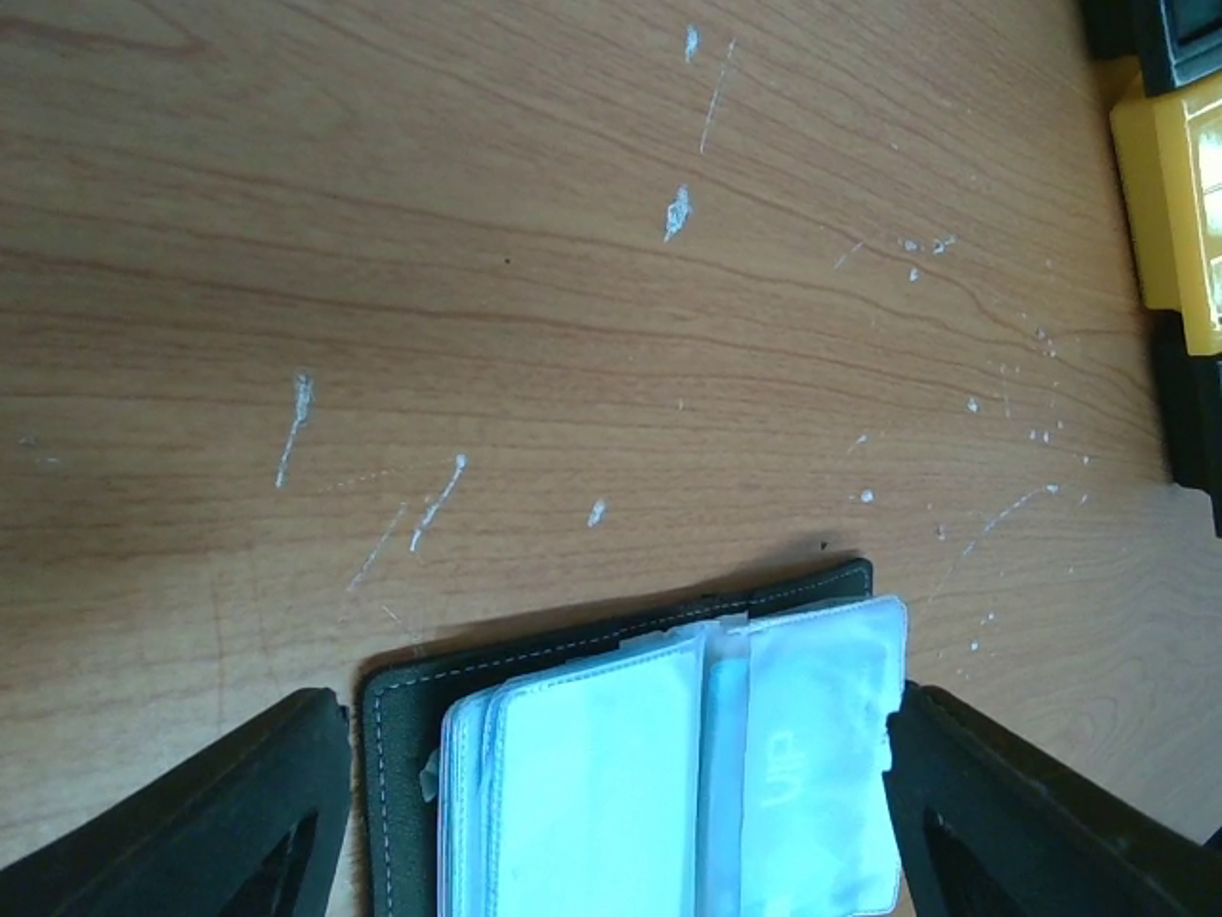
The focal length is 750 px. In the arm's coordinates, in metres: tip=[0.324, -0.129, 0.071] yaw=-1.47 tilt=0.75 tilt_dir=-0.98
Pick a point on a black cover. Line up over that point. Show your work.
Black cover: at (405, 698)
Spot straight below the gripper: (416, 620)
Offset right in the picture ~ -0.003 m
Offset up in the picture ~ -0.014 m
Picture right, in the arm's axes = (cos(yaw), sin(yaw)) = (cos(-1.47), sin(-1.47)) = (0.101, -0.995)
Picture up, in the arm's axes = (-sin(yaw), cos(yaw)) = (0.995, 0.101)
Move = offset right * picture right + offset up * picture up = -0.003 * (0.101, -0.995) + (-0.014) * (0.995, 0.101) = (-0.014, 0.002) m
New position = tip + move = (0.324, -0.129) + (-0.014, 0.002) = (0.310, -0.127) m
Distance to move = sqrt((-0.014)**2 + 0.002**2) = 0.014 m
Already lined up (within 0.02 m)? 0.014 < 0.02, so yes
